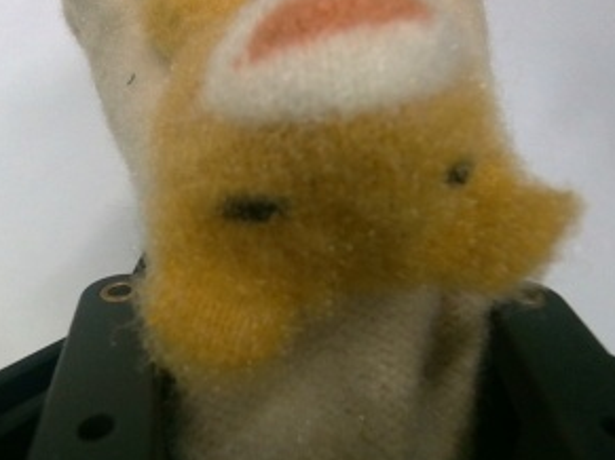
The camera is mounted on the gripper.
[request] Not the pixel distance, the real one: how far is the spot at (470, 347) from the spot at (28, 5), in cm?
[reply] 27.1 cm
[request] If I'm looking through this camera, how far away is the spot at (34, 174), in cm?
[reply] 20.0 cm
[request] What's the camera's distance to the spot at (172, 387), in cm?
[reply] 6.2 cm
[request] Is the distance from the camera to the spot at (5, 323) greater than the distance to the spot at (28, 5)? Reply YES or NO.
[reply] NO
[request] Tell me the distance from the viewpoint to the spot at (603, 41). I need it in cm.
[reply] 25.9 cm
[request] Tell me whether the spot at (470, 347) is closer to the camera than the spot at (45, 24). Reply YES or NO.
[reply] YES
[request] I need the actual distance from the spot at (34, 174) to the spot at (172, 387), not the on-screen one. I need it in cm.
[reply] 18.1 cm
